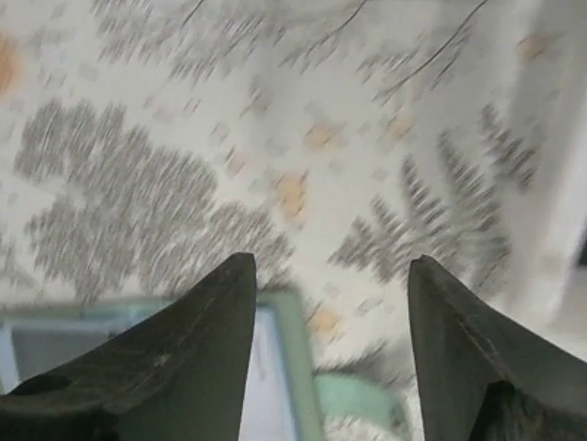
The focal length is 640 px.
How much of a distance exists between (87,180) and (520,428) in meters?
0.248

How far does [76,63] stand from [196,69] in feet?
0.169

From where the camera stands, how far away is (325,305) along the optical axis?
27.5 centimetres

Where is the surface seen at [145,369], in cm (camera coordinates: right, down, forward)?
(-1.9, 1.9, 8.3)

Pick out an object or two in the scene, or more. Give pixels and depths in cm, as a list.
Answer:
- card holder [286, 339]: 28.1 cm

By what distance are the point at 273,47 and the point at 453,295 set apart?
16.2cm

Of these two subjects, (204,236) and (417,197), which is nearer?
(417,197)

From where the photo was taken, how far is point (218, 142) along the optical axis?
0.263 meters

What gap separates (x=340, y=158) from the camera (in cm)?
25.5

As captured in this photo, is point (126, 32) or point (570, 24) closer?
point (570, 24)

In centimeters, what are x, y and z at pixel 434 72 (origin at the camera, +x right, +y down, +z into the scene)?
(5.4, -5.7, 23.8)

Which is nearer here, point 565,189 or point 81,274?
point 565,189

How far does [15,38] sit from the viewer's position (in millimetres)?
266

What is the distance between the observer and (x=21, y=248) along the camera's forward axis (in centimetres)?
29.5

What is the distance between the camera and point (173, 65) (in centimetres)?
25.7

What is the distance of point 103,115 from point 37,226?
62 millimetres

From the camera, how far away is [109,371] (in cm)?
8.2

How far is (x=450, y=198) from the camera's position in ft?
0.824
